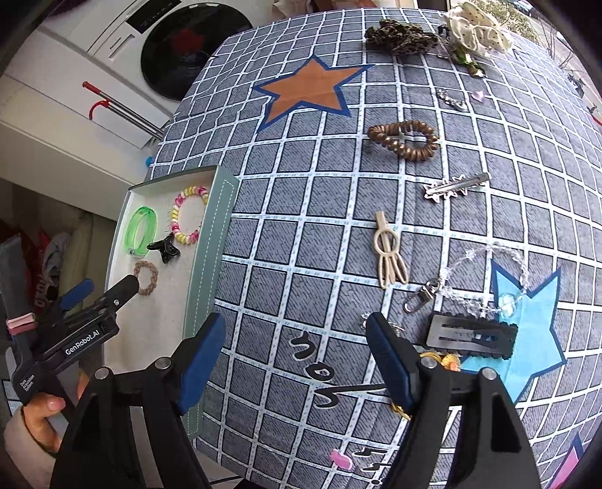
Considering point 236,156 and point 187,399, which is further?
point 236,156

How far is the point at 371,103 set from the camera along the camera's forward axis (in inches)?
7.43

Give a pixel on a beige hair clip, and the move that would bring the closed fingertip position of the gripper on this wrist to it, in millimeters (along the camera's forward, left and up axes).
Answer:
(389,249), offset (29, -68, 41)

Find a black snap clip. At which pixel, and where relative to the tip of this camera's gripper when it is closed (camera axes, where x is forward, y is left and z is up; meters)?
[470,334], offset (-0.005, -0.125, -0.020)

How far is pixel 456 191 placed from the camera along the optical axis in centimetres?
14.6

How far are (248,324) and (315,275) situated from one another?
0.242 feet

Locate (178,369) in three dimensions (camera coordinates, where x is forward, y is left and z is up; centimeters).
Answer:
(6.8, 4.2, -4.0)

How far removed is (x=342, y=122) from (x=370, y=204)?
94mm

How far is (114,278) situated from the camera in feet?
0.900

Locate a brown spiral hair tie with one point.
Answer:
[405, 141]

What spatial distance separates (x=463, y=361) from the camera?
12.2cm

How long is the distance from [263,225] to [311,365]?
0.416ft

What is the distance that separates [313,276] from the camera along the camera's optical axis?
17.9cm

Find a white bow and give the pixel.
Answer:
[478, 29]

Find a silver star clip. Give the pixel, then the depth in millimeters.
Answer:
(455,184), 141 millimeters

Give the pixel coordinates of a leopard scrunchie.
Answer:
(400, 36)

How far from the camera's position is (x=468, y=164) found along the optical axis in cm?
14.4

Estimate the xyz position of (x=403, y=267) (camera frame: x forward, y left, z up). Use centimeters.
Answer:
(15.2, -7.7, -0.8)

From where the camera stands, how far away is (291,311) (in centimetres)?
18.1

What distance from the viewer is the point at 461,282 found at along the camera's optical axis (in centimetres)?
13.5

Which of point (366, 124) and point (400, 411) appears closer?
point (400, 411)

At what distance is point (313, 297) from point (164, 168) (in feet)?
0.992

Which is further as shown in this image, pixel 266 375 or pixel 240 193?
pixel 240 193
